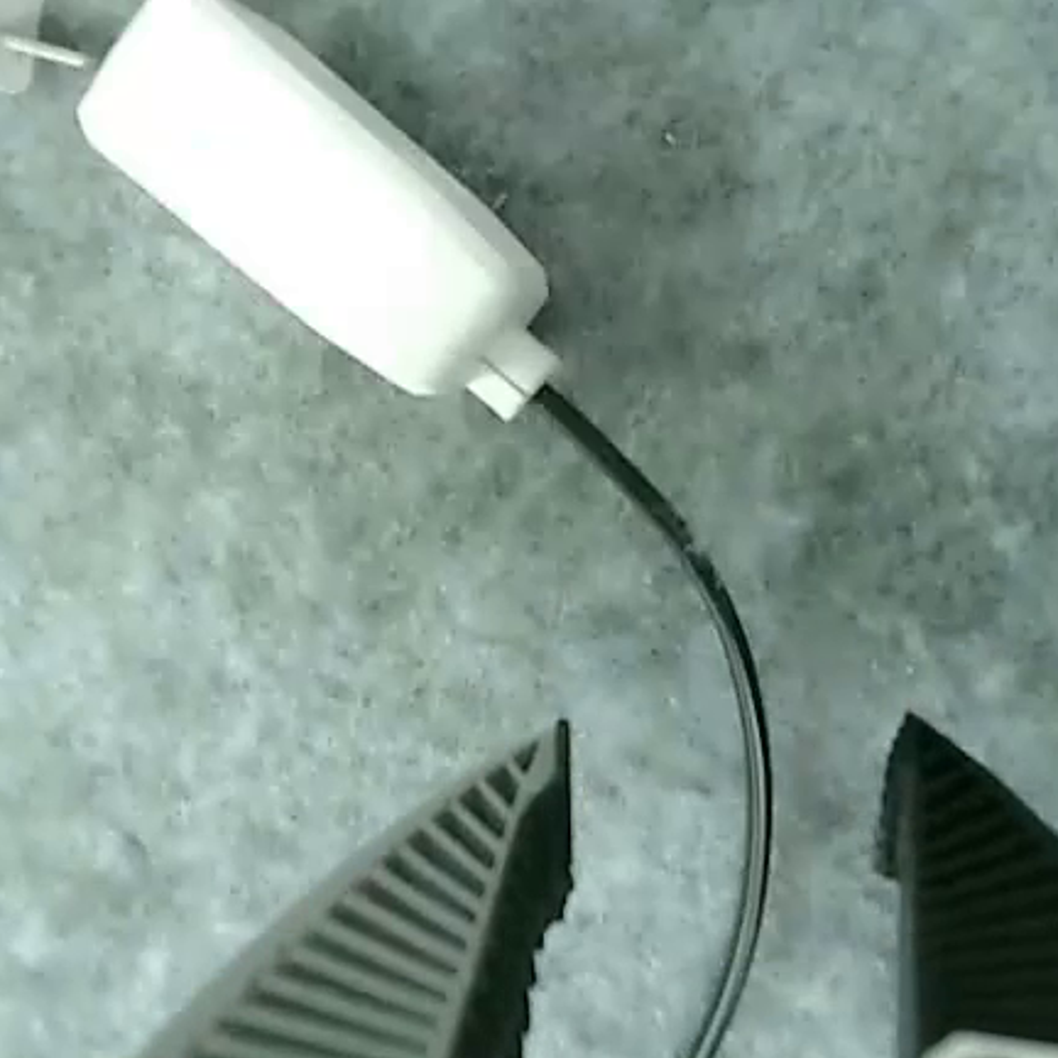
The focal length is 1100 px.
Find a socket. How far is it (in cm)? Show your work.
Pixel: (309, 192)
Edges: (263, 288), (397, 129)
Apparent span = √((397 − 263)² + (288 − 129)²) = 208 px
True span ≈ 2.5 cm
Depth = focal length × true span ÷ apparent span = 1100 × 2.5 ÷ 208 = 13.2 cm
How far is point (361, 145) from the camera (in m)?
0.125
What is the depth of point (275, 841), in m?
0.172
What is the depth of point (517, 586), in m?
0.157
